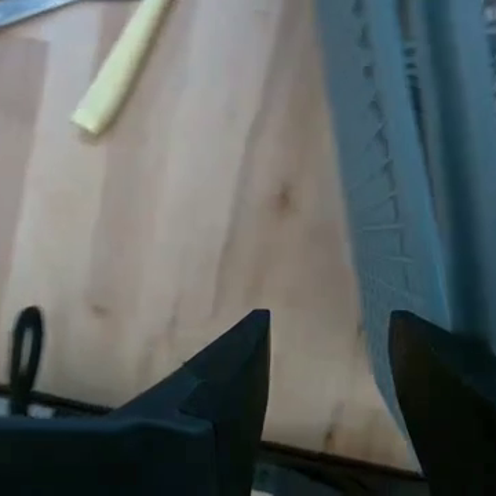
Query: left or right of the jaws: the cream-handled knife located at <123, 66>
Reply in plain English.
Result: Left, that's it.
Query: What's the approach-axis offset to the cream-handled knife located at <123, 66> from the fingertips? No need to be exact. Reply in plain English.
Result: Roughly 23 cm ahead of the tips.
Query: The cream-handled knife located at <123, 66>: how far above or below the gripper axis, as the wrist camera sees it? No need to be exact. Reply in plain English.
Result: It's 7 cm up.
